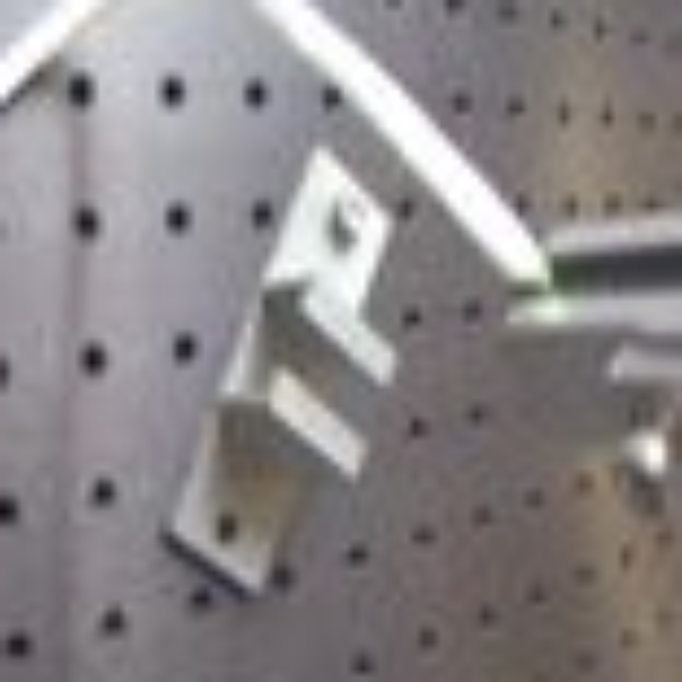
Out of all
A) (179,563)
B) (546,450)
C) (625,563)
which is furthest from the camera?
(625,563)

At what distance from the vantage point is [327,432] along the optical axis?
0.718 ft

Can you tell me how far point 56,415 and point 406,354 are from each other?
0.105 meters

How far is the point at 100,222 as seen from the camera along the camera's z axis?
217 mm

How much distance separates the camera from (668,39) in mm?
350

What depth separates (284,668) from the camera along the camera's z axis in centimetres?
24.4

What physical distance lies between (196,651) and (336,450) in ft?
0.180

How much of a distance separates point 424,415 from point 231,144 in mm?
85

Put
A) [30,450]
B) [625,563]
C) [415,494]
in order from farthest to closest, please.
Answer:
1. [625,563]
2. [415,494]
3. [30,450]

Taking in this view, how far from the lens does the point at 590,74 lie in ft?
1.047

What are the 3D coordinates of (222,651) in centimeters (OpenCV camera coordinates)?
(-3.1, 6.1, 23.4)

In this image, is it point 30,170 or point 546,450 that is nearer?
point 30,170

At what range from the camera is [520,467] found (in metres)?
0.297

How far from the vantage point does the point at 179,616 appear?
22.7 centimetres

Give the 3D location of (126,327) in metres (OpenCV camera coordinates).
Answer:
(-0.052, -0.002, 0.219)

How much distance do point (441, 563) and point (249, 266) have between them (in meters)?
0.094

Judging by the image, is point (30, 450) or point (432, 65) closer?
point (30, 450)

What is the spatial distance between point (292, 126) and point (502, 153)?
0.080 metres

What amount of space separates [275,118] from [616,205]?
154 mm

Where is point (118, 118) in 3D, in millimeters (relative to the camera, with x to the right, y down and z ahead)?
(-54, -41, 218)

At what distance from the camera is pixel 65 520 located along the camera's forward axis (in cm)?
21.0

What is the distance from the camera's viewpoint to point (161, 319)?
22.5 cm
